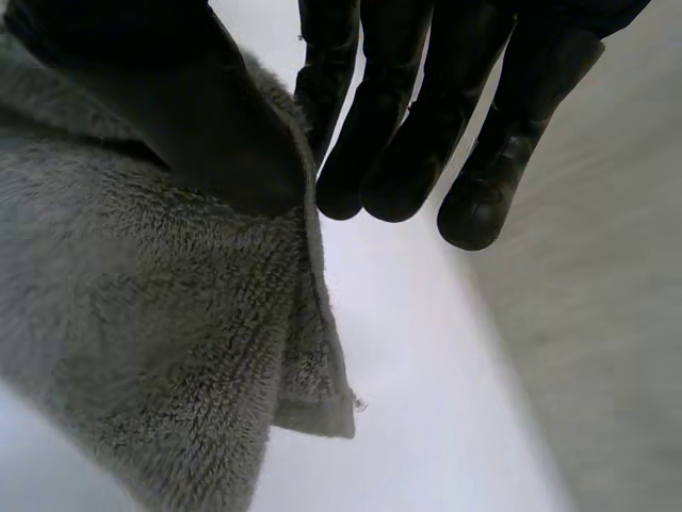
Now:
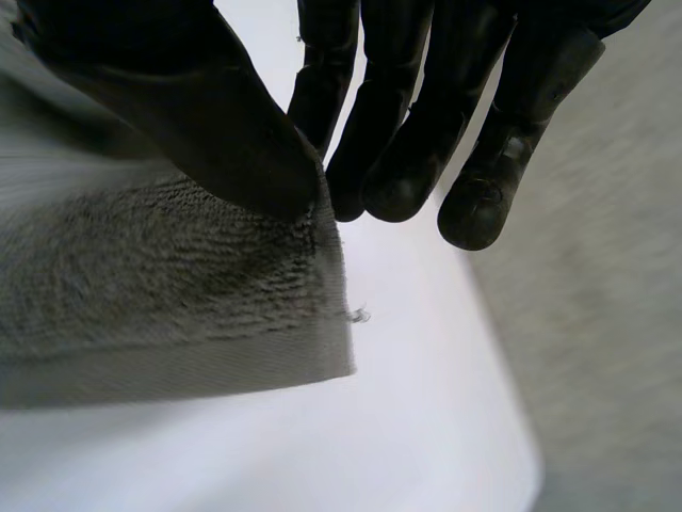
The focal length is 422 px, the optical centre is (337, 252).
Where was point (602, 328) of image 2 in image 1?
out of view
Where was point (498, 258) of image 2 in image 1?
[573, 395]
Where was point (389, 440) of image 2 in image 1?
out of view
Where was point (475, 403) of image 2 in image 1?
out of view
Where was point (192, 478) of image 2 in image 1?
out of view
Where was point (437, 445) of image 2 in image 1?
out of view
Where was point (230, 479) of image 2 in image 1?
out of view
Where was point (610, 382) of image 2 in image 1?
out of view
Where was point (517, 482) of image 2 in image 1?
out of view
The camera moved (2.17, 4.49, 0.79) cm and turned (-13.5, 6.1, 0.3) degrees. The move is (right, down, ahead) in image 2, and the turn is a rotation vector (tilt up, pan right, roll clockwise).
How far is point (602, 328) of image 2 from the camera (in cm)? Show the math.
In image 1: out of view, so can't triangulate
Estimated depth ≈ 57.6 cm
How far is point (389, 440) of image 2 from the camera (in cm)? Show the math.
In image 1: out of view, so can't triangulate
Estimated depth ≈ 47.7 cm
